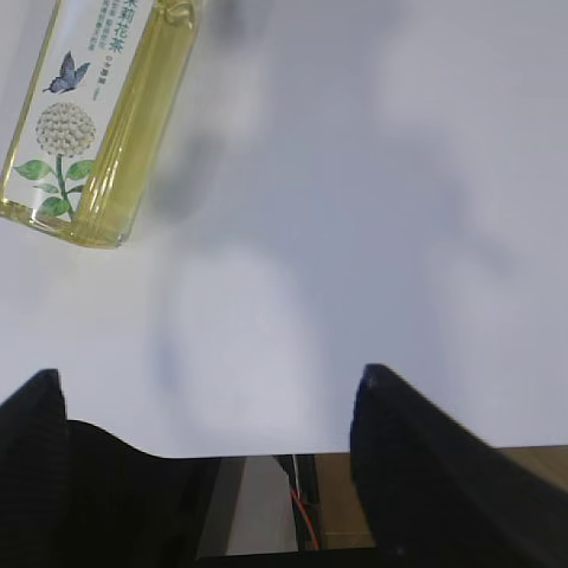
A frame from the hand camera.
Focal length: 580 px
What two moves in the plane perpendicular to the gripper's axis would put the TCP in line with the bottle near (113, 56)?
1.5 inches to the left, then 1.9 inches up
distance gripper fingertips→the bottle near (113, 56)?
About 7.6 inches
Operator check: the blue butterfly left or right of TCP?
Left
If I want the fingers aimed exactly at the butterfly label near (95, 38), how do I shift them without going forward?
1.8 inches to the left, then 2.2 inches up
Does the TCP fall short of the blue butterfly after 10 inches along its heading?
Nope
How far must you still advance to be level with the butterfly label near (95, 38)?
About 7.4 inches
